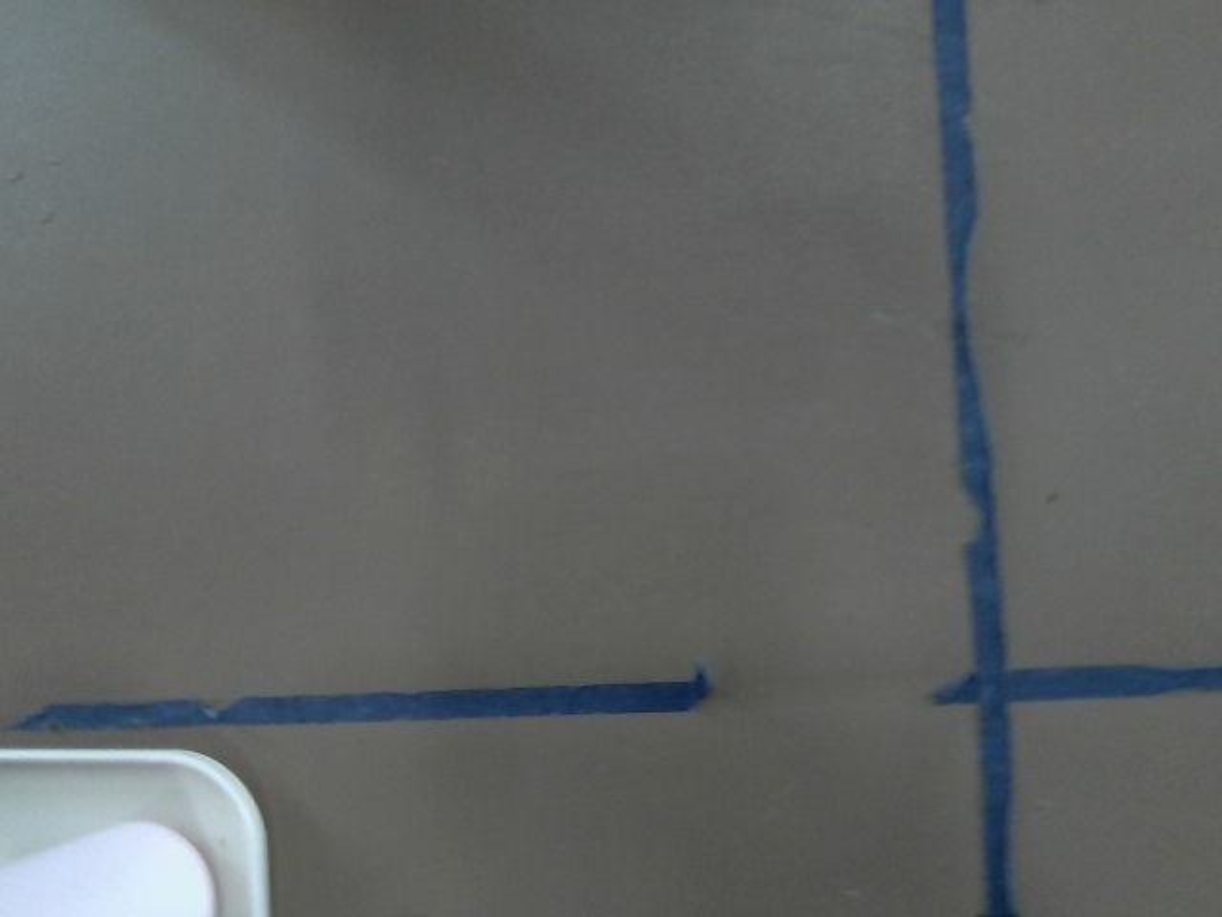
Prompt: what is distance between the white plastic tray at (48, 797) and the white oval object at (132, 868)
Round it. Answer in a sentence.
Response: A straight line from the white plastic tray at (48, 797) to the white oval object at (132, 868) would be 0.04 m long.

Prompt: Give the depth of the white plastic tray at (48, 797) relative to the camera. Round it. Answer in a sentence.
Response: The white plastic tray at (48, 797) is at a depth of 0.33 m.

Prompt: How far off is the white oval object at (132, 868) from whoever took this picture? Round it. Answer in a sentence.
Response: The z-distance from the camera to the white oval object at (132, 868) is 0.32 m.

